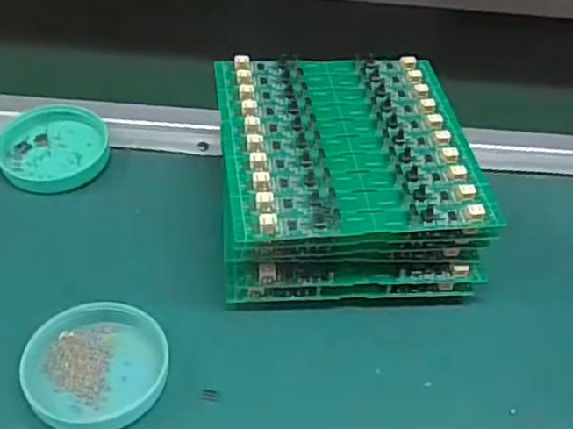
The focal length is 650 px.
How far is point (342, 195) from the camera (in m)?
0.344
